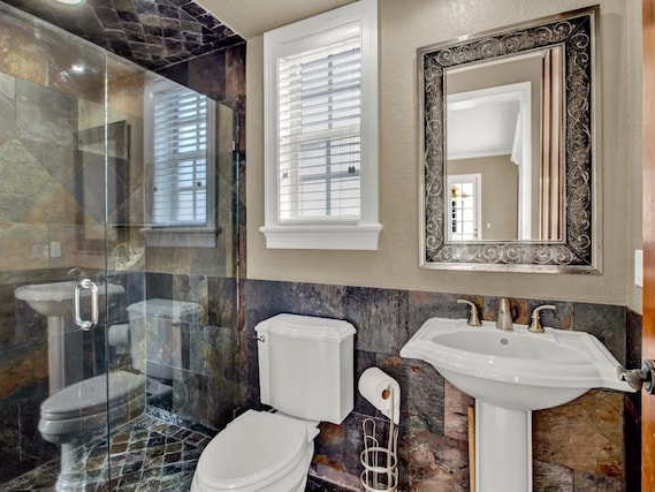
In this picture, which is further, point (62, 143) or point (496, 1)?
point (62, 143)

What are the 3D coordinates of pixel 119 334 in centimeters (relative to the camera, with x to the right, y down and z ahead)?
(-127, 54, 205)

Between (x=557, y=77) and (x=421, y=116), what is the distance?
52 cm

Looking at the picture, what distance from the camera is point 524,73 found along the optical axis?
1422 millimetres

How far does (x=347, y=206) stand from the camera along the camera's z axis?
67.4 inches

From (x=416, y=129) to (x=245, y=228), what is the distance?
108 cm

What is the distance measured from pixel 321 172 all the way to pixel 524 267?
102cm

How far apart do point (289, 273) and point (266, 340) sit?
0.38 m

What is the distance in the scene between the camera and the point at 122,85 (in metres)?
2.03

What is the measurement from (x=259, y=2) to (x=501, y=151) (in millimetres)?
1330

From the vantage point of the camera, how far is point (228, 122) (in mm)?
2032

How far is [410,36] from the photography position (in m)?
1.57

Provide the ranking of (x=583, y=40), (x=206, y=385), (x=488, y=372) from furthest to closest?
(x=206, y=385) → (x=583, y=40) → (x=488, y=372)

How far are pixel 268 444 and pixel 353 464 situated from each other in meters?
0.57

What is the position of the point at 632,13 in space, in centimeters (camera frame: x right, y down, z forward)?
(105, -80, 121)

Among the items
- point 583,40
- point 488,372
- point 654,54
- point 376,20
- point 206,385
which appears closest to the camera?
point 654,54

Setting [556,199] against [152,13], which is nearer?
[556,199]

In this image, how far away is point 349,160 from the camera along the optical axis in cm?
170

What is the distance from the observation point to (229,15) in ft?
5.69

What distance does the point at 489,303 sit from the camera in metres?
1.44

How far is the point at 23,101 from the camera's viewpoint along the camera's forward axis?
167 centimetres

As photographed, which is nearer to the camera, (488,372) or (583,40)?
(488,372)

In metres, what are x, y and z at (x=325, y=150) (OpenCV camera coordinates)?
(-0.01, -0.49, 1.76)
